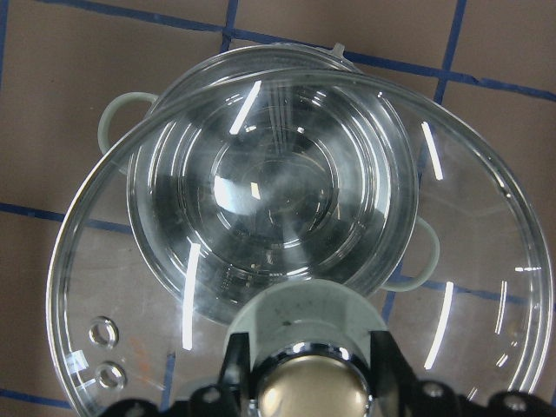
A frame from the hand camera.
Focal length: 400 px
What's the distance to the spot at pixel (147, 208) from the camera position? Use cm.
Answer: 30.8 centimetres
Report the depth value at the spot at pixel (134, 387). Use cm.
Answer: 40.6 centimetres
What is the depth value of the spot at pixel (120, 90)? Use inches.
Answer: 17.6 inches
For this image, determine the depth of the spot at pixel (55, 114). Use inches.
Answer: 17.8 inches
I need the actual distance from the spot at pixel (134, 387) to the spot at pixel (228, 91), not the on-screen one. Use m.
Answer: 0.345 metres
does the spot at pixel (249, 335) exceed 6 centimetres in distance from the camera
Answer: Yep
